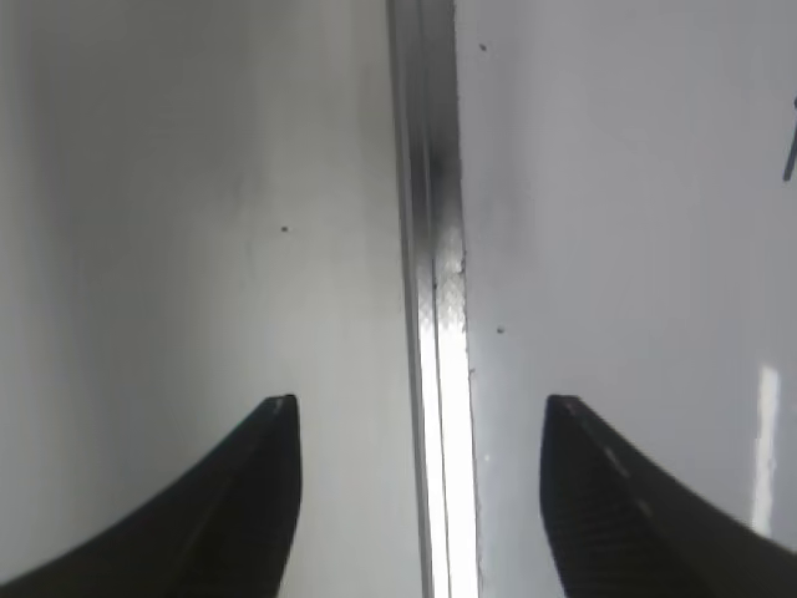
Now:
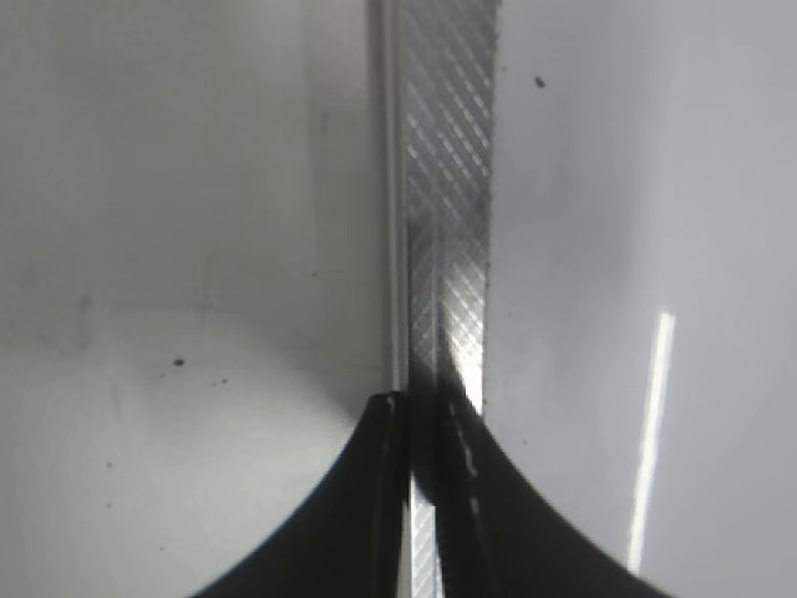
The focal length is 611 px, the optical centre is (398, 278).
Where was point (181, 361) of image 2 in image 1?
[286, 226]
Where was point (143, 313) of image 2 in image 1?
[267, 195]
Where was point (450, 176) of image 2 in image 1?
[433, 111]
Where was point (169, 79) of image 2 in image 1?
[285, 65]
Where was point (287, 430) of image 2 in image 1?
[345, 275]
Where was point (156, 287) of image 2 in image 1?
[274, 180]
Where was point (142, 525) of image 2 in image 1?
[261, 330]
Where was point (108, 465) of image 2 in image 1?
[244, 288]
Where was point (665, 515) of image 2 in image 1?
[604, 356]
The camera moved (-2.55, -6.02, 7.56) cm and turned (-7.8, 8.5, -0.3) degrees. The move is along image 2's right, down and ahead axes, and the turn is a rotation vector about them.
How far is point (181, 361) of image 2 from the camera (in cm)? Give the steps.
Match in image 1: (286, 226)
Lens distortion: small
With the camera's turn undone = (286, 226) rotated by (7.8, -8.5, 0.3) degrees = (186, 136)
Shift in y = 136 - 361 = -225 px
Pixels from centre = 136 - 278 = -142 px
Depth = (focal length * move down - pixels from centre * move ahead) / shift = (611 * (-6.02) - (-142) * 7.56) / (-225) = (-3678.22 - (-1073.52)) / (-225) = -2604.7 / (-225) = 11.6 cm
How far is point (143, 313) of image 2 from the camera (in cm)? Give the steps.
Match in image 1: (267, 195)
Lens distortion: small
With the camera's turn undone = (267, 195) rotated by (7.8, -8.5, 0.3) degrees = (163, 101)
Shift in y = 101 - 313 = -212 px
Pixels from centre = 101 - 278 = -177 px
Depth = (focal length * move down - pixels from centre * move ahead) / shift = (611 * (-6.02) - (-177) * 7.56) / (-212) = (-3678.22 - (-1338.12)) / (-212) = -2340.1 / (-212) = 11.0 cm
